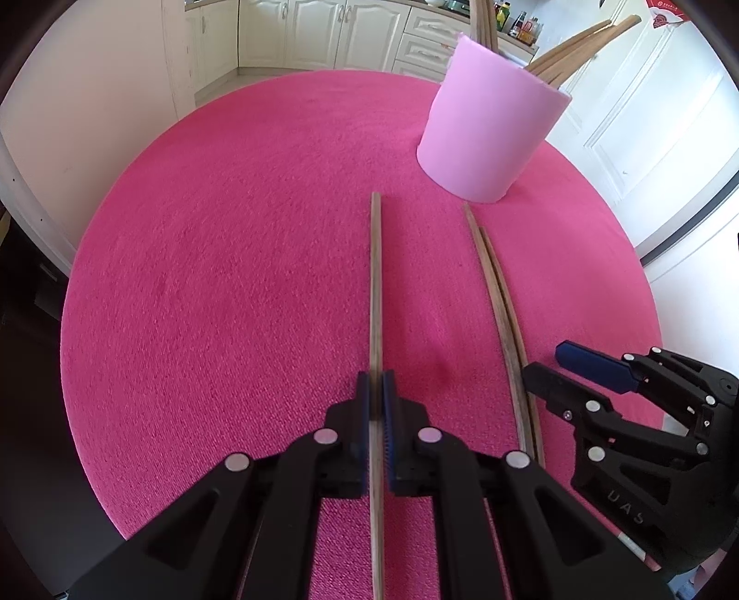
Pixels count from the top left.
- the point at (551, 309) depth: 17.7 centimetres
- closest to lens, the point at (534, 194) or the point at (373, 504): the point at (373, 504)
- the point at (439, 131) z-depth: 17.7 centimetres
- estimated depth of the point at (413, 495): 6.6 centimetres
- estimated depth of the point at (304, 403): 12.2 centimetres
- the point at (163, 242) z-depth: 13.8 centimetres
- 3D dist the point at (551, 309) to the point at (413, 495): 17.1 centimetres
